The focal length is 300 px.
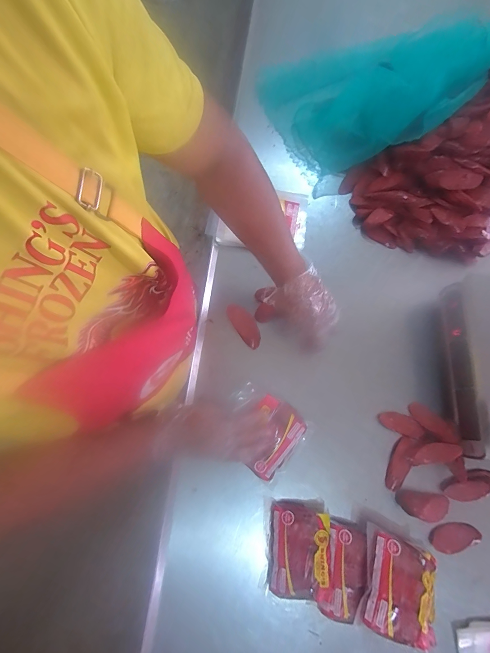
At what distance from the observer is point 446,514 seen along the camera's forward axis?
1.861 ft

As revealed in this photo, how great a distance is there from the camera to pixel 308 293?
570mm

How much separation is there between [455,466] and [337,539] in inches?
10.69

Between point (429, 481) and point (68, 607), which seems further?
point (68, 607)

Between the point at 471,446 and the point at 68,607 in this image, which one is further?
the point at 68,607

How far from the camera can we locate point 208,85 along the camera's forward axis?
45.51 inches

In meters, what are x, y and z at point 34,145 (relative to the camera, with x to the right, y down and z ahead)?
(-0.147, -0.127, 0.212)

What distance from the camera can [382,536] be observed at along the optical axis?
51.1 cm

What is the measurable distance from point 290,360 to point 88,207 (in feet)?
1.733

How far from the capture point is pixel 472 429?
1.830ft

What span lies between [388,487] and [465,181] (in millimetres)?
670

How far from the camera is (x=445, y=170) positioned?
0.679 m

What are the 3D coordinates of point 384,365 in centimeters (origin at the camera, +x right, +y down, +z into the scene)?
(31.0, 8.6, 67.2)

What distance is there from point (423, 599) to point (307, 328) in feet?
1.522

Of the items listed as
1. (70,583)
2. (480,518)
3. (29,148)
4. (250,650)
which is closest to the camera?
(29,148)

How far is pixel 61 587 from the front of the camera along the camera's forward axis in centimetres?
112.4

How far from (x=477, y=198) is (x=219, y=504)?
2.759ft

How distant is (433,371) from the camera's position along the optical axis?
0.636m

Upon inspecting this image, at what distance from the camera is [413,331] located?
67.7 centimetres

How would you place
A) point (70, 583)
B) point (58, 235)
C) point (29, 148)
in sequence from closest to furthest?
point (29, 148)
point (58, 235)
point (70, 583)

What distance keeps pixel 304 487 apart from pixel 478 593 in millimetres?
345

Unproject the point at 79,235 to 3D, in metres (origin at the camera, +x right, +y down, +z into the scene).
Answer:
(-0.140, -0.077, 0.256)

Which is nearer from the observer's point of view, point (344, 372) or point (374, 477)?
point (374, 477)
